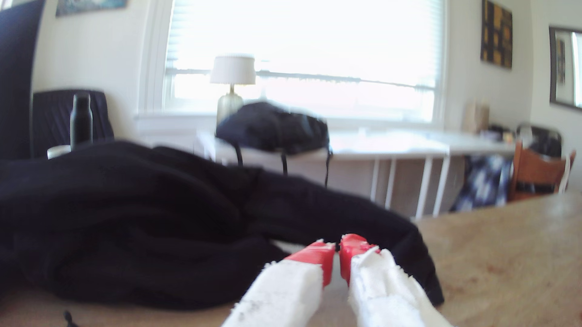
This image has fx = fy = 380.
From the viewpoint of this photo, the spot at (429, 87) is 2309 millimetres away.
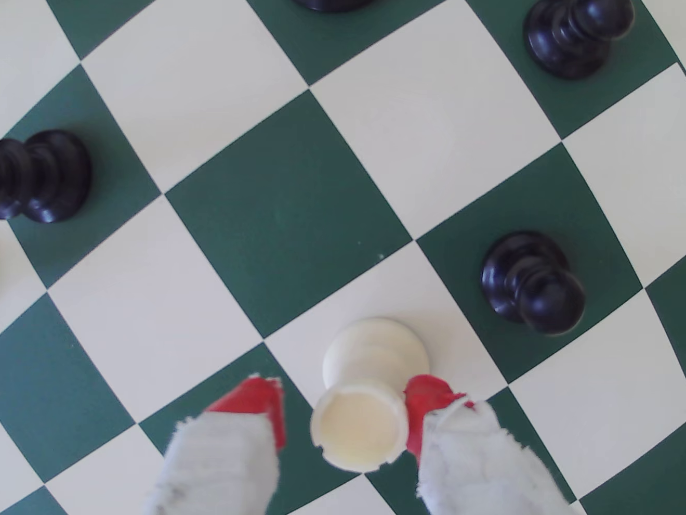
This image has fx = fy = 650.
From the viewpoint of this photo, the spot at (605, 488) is 135 millimetres away.
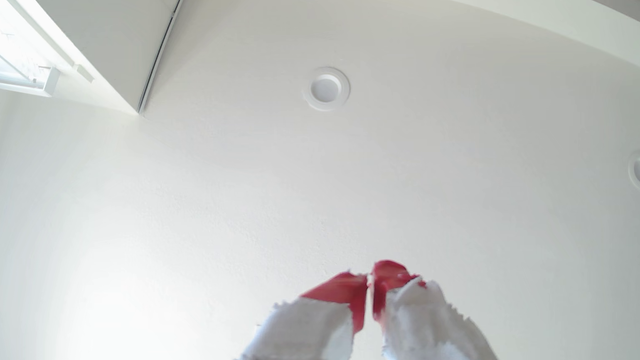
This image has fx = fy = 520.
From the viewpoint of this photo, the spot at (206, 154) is 392 millimetres away.
